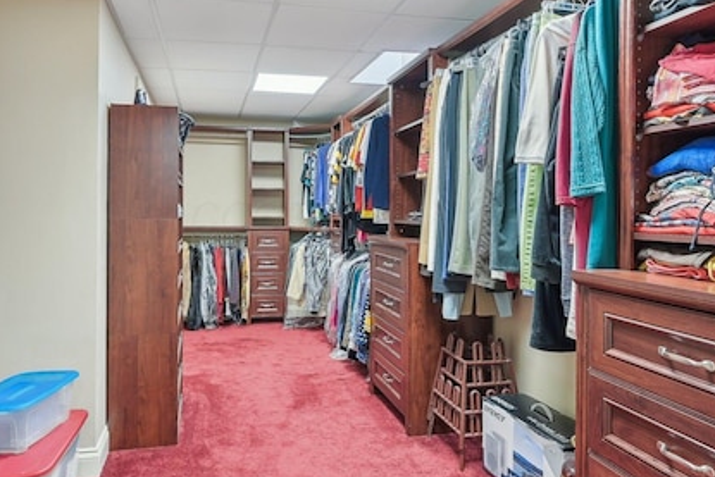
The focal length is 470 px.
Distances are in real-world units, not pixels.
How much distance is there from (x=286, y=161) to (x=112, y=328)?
3255 mm

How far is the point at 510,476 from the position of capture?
2113 millimetres

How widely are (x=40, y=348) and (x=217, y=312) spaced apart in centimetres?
281

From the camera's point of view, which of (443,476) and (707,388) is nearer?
(707,388)

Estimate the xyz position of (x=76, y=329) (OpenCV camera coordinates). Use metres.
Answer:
(-1.29, 0.42, 2.01)

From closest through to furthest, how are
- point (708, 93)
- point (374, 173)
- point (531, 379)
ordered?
point (708, 93), point (531, 379), point (374, 173)

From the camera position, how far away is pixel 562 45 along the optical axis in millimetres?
1580

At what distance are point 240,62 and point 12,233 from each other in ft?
6.45

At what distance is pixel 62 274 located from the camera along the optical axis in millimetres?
1992

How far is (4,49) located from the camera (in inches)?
73.6

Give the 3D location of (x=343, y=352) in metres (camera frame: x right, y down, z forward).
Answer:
(-0.14, 0.94, 3.98)

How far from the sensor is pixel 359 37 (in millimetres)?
2834

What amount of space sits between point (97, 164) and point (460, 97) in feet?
5.47

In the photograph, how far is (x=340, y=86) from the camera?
13.2 ft

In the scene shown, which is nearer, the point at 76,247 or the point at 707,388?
the point at 707,388

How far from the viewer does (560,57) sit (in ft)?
5.17

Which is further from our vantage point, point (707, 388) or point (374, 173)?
point (374, 173)

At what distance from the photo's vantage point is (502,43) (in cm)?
184

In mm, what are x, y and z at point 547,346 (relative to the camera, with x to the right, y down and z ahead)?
(578, 335, 1575)

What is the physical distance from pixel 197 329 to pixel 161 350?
8.16ft

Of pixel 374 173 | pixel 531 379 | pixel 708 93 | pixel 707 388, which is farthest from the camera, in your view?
pixel 374 173

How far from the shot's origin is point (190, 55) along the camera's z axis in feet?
10.1

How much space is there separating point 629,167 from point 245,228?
4105 millimetres
